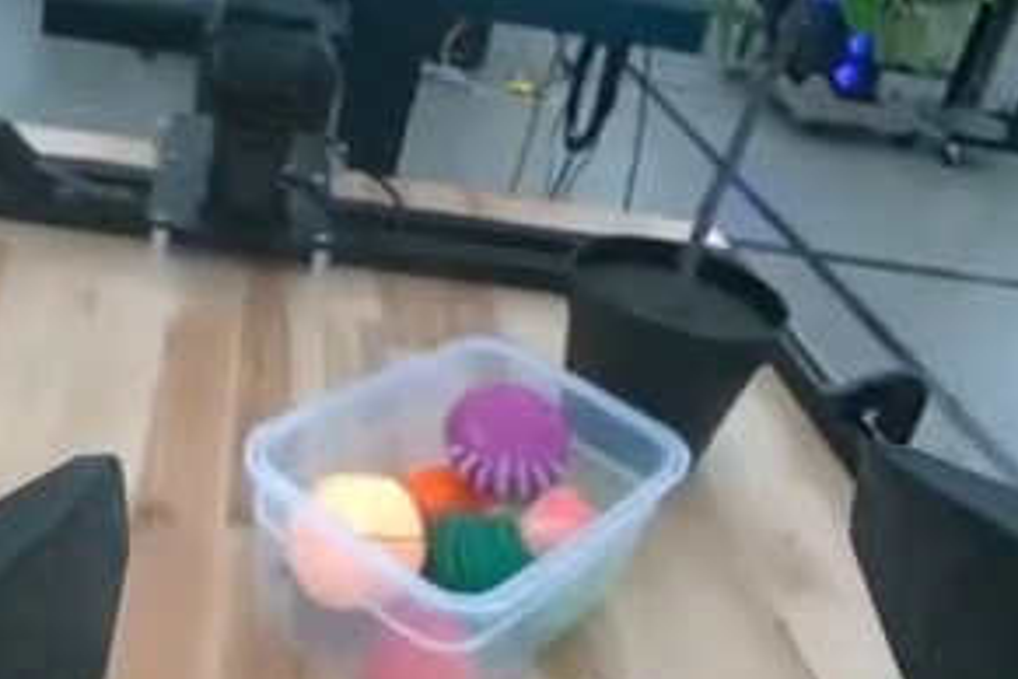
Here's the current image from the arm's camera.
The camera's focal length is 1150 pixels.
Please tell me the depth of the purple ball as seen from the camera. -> 0.497 m
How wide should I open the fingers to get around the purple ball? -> 0.053 m
